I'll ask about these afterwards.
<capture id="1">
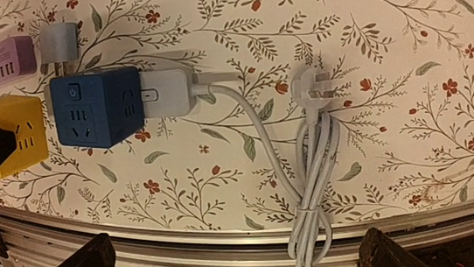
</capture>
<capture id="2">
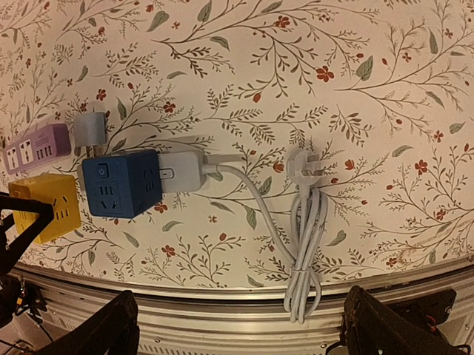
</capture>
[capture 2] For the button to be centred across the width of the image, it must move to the right.
